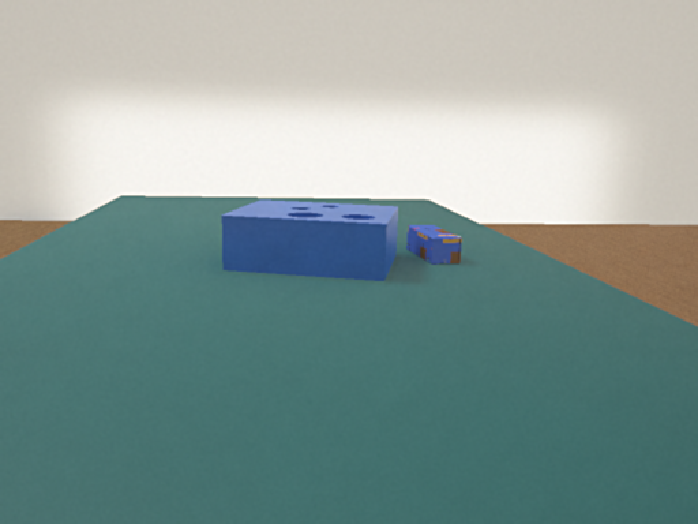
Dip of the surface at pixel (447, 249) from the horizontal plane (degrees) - 90 degrees
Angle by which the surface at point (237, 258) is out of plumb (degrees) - 0 degrees
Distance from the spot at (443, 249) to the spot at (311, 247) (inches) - 5.2 in
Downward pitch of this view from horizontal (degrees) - 13 degrees
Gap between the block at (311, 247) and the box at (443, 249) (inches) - 0.7 in
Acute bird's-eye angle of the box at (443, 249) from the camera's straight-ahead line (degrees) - 15 degrees
